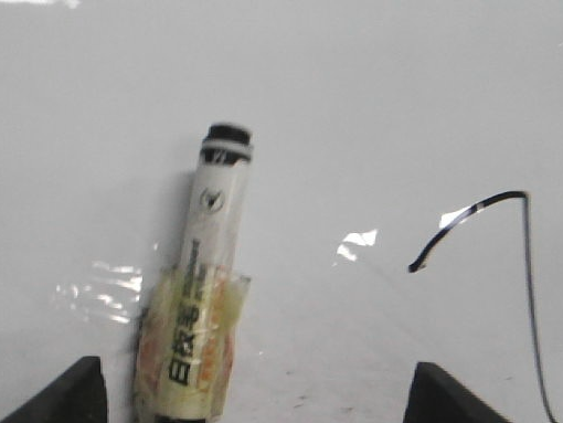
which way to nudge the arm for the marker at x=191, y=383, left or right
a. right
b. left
b
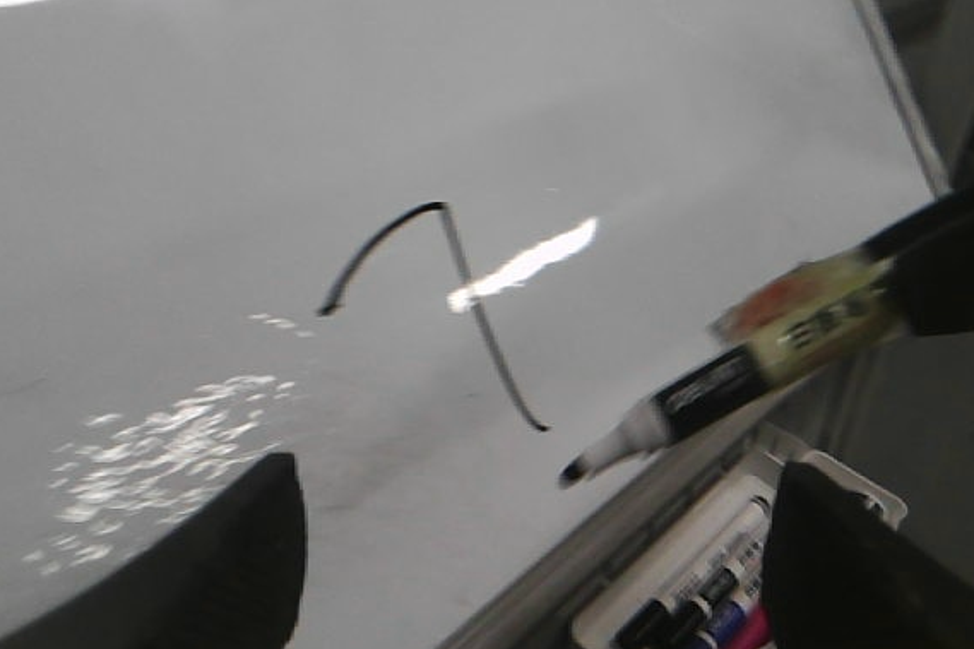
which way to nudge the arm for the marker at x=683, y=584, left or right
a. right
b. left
a
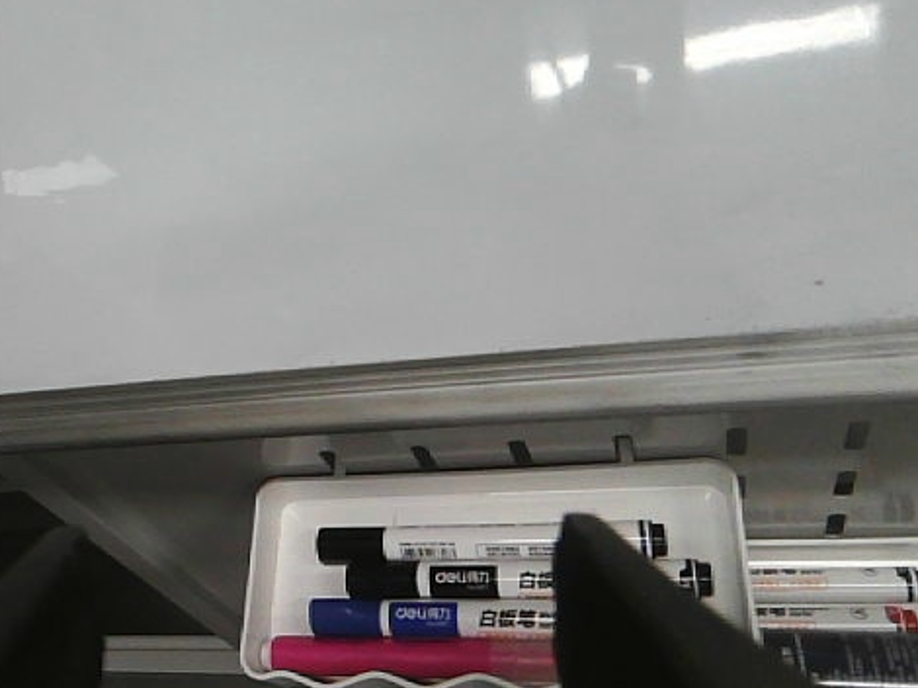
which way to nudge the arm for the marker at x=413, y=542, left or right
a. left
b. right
b
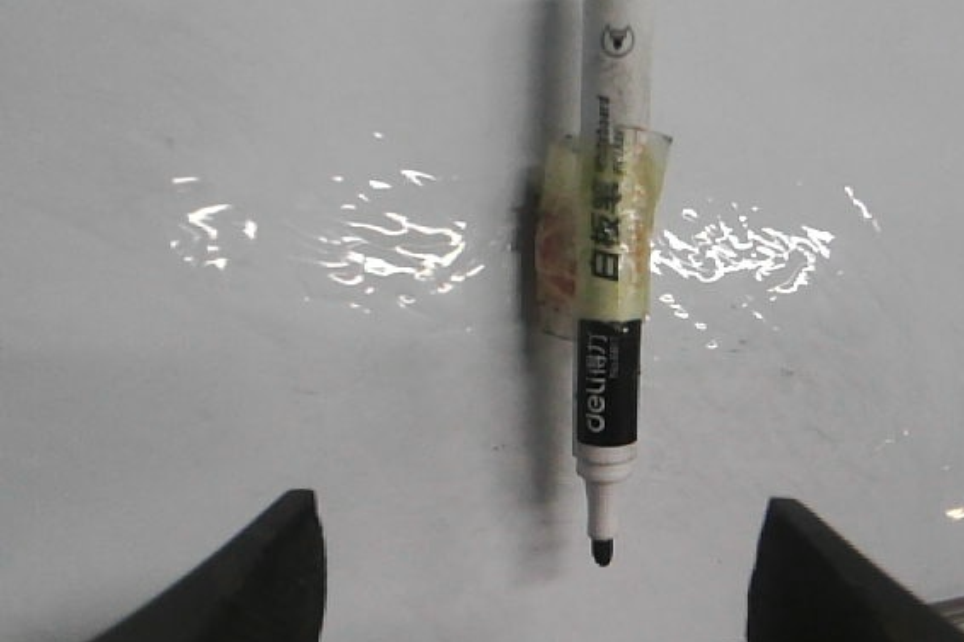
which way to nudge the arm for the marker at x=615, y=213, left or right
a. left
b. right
b
